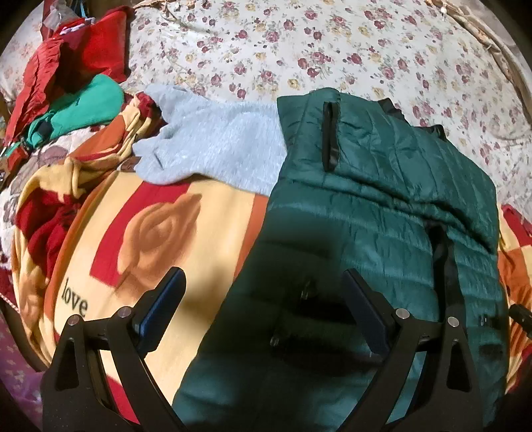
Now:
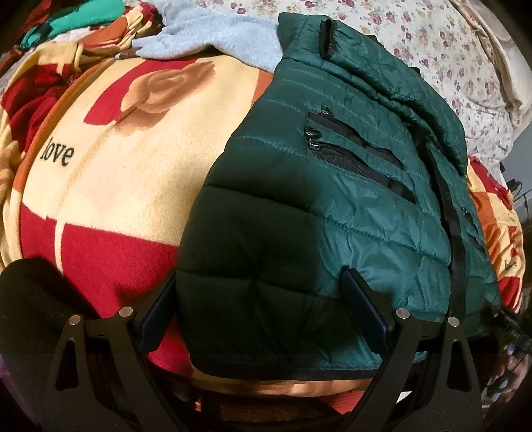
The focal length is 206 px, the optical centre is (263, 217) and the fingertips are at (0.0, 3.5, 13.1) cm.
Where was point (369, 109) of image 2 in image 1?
[378, 236]
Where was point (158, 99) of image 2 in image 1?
[147, 264]
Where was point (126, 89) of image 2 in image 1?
[122, 236]
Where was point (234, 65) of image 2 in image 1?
[224, 200]
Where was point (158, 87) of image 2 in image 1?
[147, 244]
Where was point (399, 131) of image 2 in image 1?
[414, 253]
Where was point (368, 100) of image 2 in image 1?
[381, 215]
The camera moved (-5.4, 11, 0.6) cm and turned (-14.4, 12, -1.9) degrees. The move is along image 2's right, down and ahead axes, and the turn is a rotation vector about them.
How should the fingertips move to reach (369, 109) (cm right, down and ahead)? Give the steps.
Match in image 1: (378, 236)
Lens distortion: too large to triangulate
Depth ≈ 20.5 cm
Right of the camera ≈ 13.2 cm
Down from the camera ≈ -13.5 cm
From the fingertips = (right, down, depth) − fingertips = (13.2, -13.5, 20.5) − (0.0, 3.5, 13.1) = (13.2, -17.0, 7.4) cm
Between the fingers? no
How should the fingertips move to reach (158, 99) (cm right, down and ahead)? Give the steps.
Match in image 1: (147, 264)
Lens distortion: too large to triangulate
Depth ≈ 15.0 cm
Right of the camera ≈ -9.8 cm
Down from the camera ≈ -11.0 cm
From the fingertips = (right, down, depth) − fingertips = (-9.8, -11.0, 15.0) − (0.0, 3.5, 13.1) = (-9.8, -14.5, 1.9) cm
Between the fingers? no
